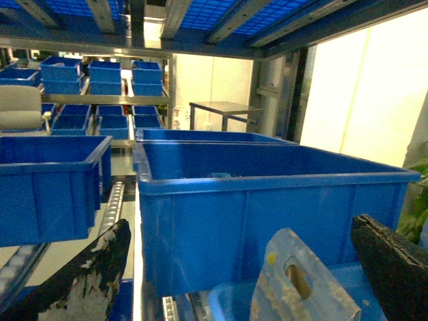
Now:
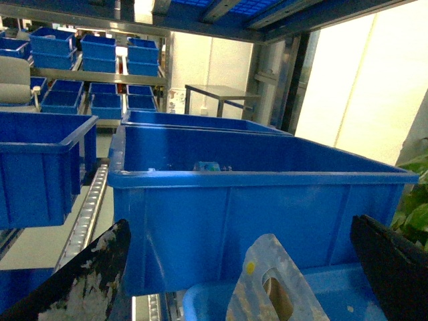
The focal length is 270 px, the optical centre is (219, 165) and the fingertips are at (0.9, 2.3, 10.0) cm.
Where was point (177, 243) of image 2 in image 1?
[201, 245]
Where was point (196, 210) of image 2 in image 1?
[218, 213]
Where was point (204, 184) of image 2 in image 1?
[224, 189]
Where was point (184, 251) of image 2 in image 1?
[208, 253]
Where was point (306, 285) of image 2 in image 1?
[323, 265]
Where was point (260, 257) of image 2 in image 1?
[279, 248]
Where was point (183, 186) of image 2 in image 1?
[206, 191]
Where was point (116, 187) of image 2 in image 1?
[146, 194]
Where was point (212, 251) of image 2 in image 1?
[233, 251]
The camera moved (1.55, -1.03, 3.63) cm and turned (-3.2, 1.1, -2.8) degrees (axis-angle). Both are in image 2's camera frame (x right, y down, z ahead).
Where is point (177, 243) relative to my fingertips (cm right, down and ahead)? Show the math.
Same point in image 1: (201, 245)
Lens distortion: small
Corrected for the turn = (201, 245) rotated by (3.2, -1.1, 2.8) degrees = (193, 228)
Parallax in x = 193 - 177 = 16 px
Pixels from centre = 193 - 219 = -26 px
Depth = (focal length * move right - pixels from centre * move ahead) / parallax = (270 * 1.55 - (-26) * 3.63) / 16 = (418.5 - (-94.38)) / 16 = 512.88 / 16 = 32.1 cm
Right of the camera = (x - centre x) * depth / focal length = (177 - 219) * 32.1 / 270 = -5.0 cm
Down from the camera = (y - centre y) * depth / focal length = (243 - 165) * 32.1 / 270 = 9.3 cm
From the fingertips = (right, down, depth) - fingertips = (-5.0, 9.3, 32.1) - (0.9, 2.3, 10.0) = (-5.9, 7.0, 22.1) cm
Would closing now pinch that exact spot? no
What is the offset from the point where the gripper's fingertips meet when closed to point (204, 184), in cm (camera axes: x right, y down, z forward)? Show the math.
Same point in image 1: (224, 189)
Lens distortion: small
Corrected for the turn = (224, 189) rotated by (3.2, -1.1, 2.8) degrees = (218, 174)
Parallax in x = 218 - 204 = 14 px
Pixels from centre = 218 - 219 = -1 px
Depth = (focal length * move right - pixels from centre * move ahead) / parallax = (270 * 1.55 - (-1) * 3.63) / 14 = (418.5 - (-3.63)) / 14 = 422.13 / 14 = 30.2 cm
Right of the camera = (x - centre x) * depth / focal length = (204 - 219) * 30.2 / 270 = -1.7 cm
Down from the camera = (y - centre y) * depth / focal length = (184 - 165) * 30.2 / 270 = 2.1 cm
From the fingertips = (right, down, depth) - fingertips = (-1.7, 2.1, 30.2) - (0.9, 2.3, 10.0) = (-2.6, -0.2, 20.2) cm
Would closing now pinch that exact spot? no
